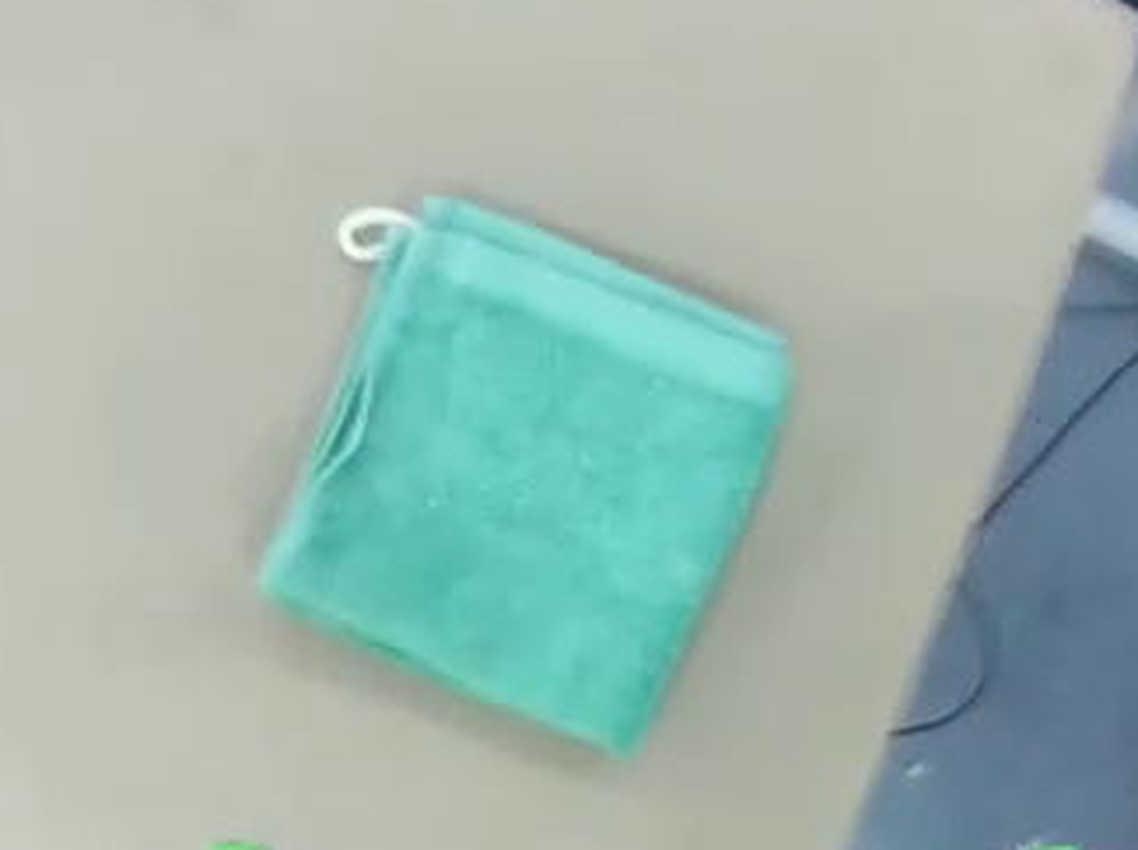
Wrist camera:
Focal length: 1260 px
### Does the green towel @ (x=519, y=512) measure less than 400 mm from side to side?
Yes

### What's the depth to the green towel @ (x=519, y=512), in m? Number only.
0.493

